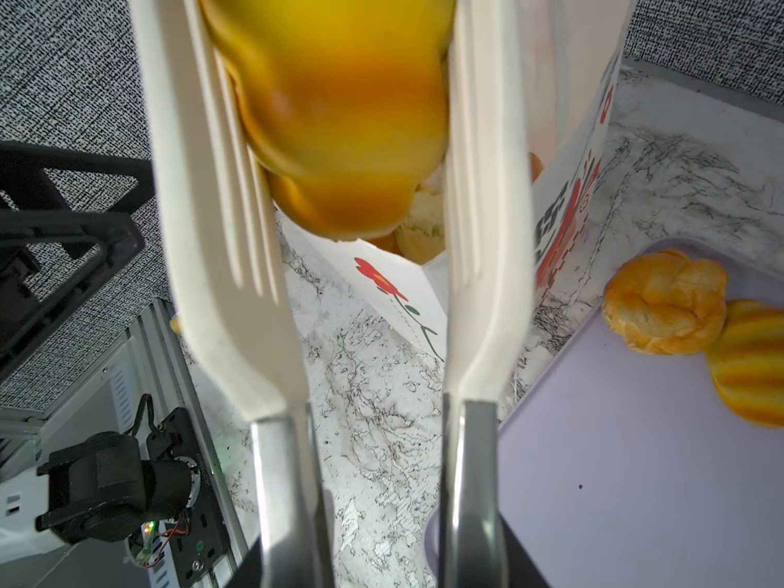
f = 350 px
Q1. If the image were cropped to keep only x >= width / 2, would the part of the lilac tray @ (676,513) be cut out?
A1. No.

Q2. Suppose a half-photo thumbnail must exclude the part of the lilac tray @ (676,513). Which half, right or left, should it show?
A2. Left.

